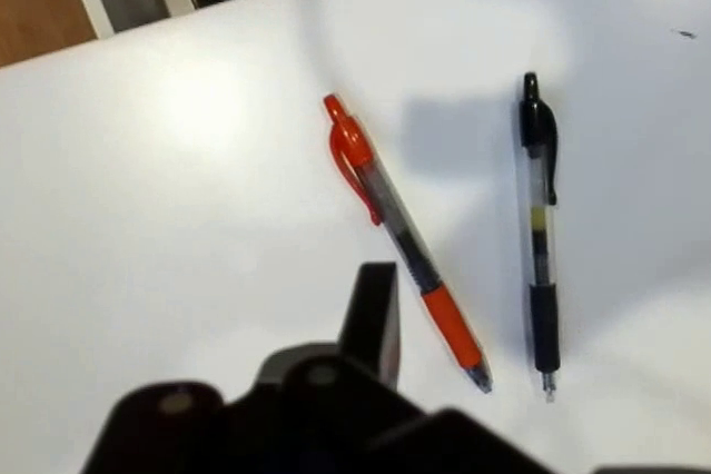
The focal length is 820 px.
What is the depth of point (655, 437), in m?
0.372
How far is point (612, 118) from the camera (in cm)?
33.6
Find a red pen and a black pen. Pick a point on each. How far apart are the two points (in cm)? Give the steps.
Red pen: pixel (353, 152), depth ≈ 31.6 cm
Black pen: pixel (535, 116), depth ≈ 32.2 cm
Difference in the image plane ≈ 7.3 cm
Depth difference = 32.2 - 31.6 = 0.6 cm
Straight-line distance = √(difference in the image plane² + depth difference²) = √(7.3² + 0.6²) = 7.3 cm
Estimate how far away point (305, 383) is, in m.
0.113
